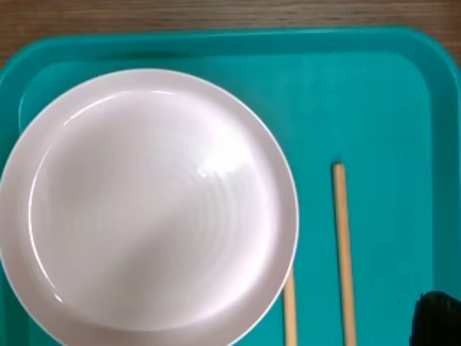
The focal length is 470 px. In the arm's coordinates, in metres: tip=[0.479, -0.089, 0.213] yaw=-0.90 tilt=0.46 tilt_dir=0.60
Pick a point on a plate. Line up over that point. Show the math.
Plate: at (147, 214)
Where the gripper would land: (177, 195)
Gap right in the picture: about -0.019 m
Gap up in the picture: about -0.011 m
Picture right, in the arm's axes = (cos(yaw), sin(yaw)) = (cos(-0.90), sin(-0.90)) = (0.622, -0.783)
Picture up, in the arm's axes = (-sin(yaw), cos(yaw)) = (0.783, 0.622)
Move = gap right * picture right + gap up * picture up = -0.019 * (0.622, -0.783) + (-0.011) * (0.783, 0.622) = (-0.020, 0.008) m
New position = tip + move = (0.479, -0.089) + (-0.020, 0.008) = (0.459, -0.081) m
Distance to move = sqrt((-0.020)^2 + 0.008^2) = 0.022 m
Lined up before moving (within 0.02 m)? 0.022 >= 0.02, so no
